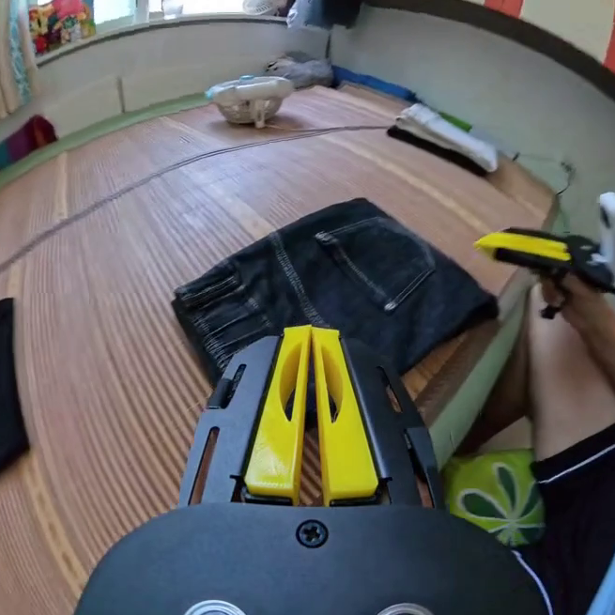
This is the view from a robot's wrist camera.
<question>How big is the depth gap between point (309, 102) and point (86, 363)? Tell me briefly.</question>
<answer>Roughly 0.903 m.</answer>
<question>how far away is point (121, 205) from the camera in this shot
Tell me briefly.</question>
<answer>Roughly 0.495 m.</answer>
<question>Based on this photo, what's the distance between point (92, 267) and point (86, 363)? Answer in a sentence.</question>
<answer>They're about 0.201 m apart.</answer>
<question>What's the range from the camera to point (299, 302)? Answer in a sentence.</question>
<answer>That's 0.335 m.</answer>
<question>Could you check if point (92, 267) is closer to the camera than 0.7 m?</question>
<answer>Yep</answer>
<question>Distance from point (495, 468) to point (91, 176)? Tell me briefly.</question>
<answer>About 1.295 m apart.</answer>
